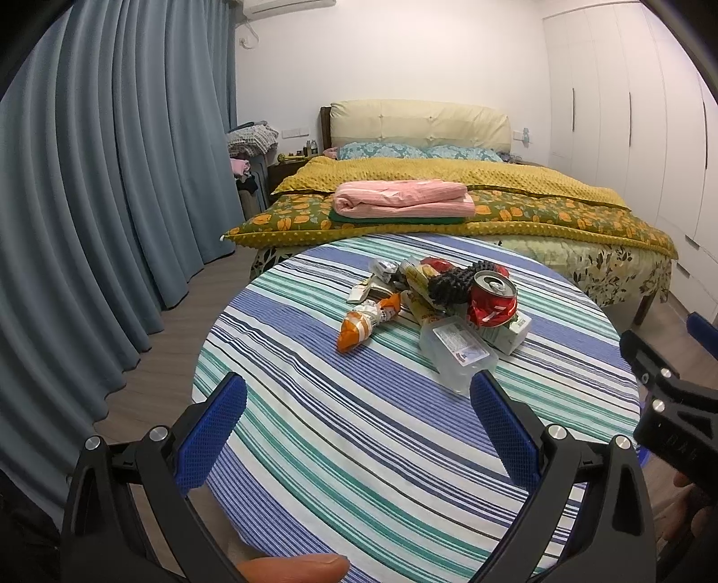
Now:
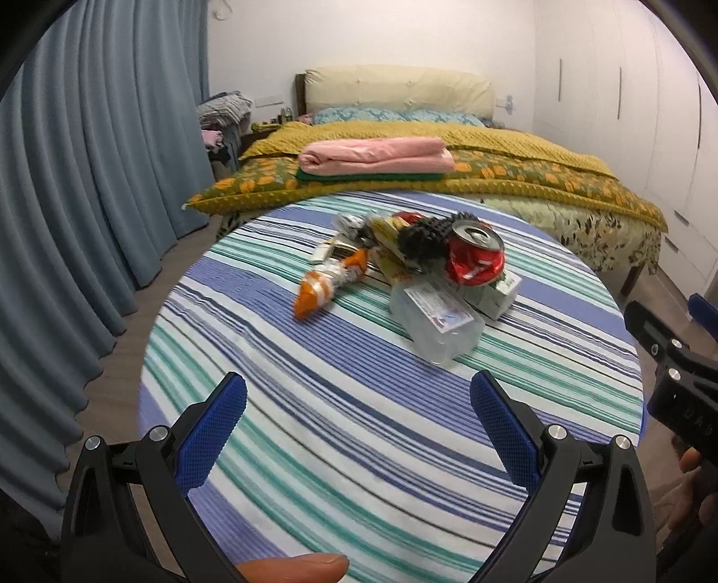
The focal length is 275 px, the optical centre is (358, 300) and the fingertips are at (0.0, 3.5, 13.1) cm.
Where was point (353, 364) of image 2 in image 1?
[389, 391]
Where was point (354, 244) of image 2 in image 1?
[388, 287]
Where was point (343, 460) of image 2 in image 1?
[380, 468]
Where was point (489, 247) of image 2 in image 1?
[504, 295]
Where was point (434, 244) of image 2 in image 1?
[458, 292]
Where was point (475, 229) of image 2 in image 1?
[492, 278]
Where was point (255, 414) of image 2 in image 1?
[304, 429]
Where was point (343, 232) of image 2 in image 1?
[378, 276]
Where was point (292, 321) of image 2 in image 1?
[335, 354]
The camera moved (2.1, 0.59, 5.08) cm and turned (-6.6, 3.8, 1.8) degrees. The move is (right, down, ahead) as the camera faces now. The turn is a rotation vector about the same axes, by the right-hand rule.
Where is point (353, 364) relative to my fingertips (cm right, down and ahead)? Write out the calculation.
In image 1: (389, 391)
Lens distortion: too large to triangulate
Estimated depth ~ 24.6 cm
Right of the camera ~ -0.4 cm
Down from the camera ~ 5.9 cm
Offset = (right, down, depth) - fingertips = (-0.4, 5.9, 24.6) - (0.0, 3.5, 13.1) = (-0.4, 2.4, 11.5) cm
If I closed now, would that point be between the fingertips? no
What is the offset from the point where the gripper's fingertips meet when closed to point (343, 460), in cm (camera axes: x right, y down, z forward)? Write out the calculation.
In image 1: (380, 468)
Lens distortion: too large to triangulate
Estimated depth ~ 17.9 cm
Right of the camera ~ -1.1 cm
Down from the camera ~ 11.9 cm
Offset = (right, down, depth) - fingertips = (-1.1, 11.9, 17.9) - (0.0, 3.5, 13.1) = (-1.1, 8.4, 4.8) cm
If I closed now, would that point be between the fingertips? no
